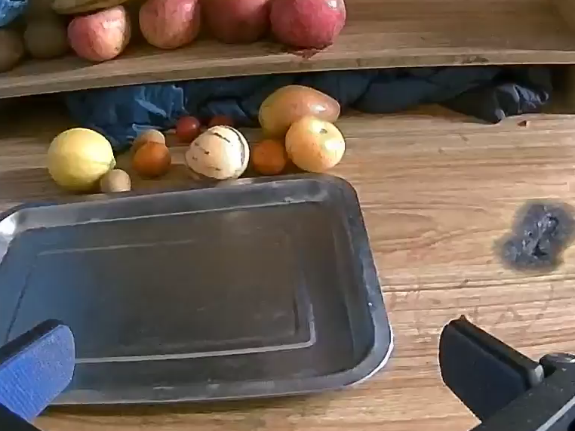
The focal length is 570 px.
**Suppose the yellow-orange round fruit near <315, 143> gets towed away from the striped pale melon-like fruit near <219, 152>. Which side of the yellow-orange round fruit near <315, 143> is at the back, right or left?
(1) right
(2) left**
(2)

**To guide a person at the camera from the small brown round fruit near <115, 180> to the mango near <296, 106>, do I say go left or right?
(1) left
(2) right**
(2)

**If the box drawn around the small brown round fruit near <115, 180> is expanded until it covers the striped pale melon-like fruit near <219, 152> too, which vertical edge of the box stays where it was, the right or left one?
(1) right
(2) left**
(2)

